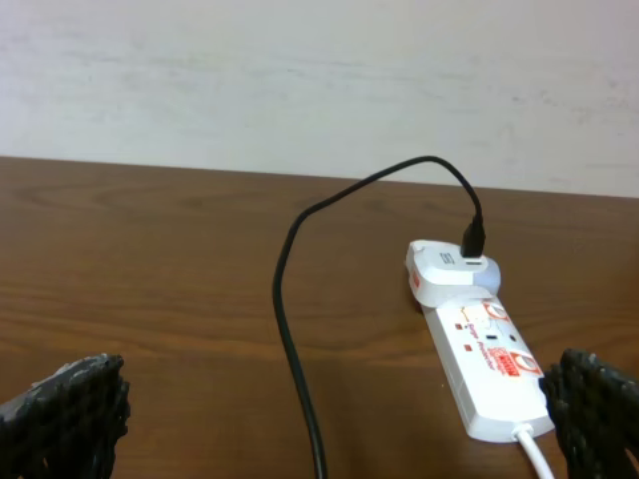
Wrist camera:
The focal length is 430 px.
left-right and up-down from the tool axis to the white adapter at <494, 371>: right 0.117 metres, then down 0.140 metres
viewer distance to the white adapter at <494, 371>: 0.301 metres
